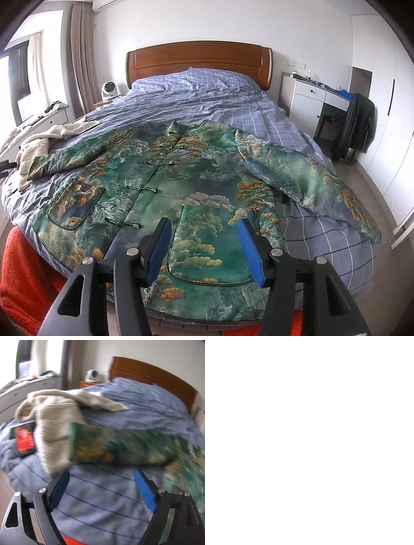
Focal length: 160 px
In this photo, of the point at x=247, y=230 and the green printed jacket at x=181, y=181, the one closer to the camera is the point at x=247, y=230.
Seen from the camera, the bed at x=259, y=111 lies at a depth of 81.9 cm.
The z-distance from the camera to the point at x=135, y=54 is 138.7 cm.
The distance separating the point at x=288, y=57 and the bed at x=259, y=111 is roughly 139.5 cm.
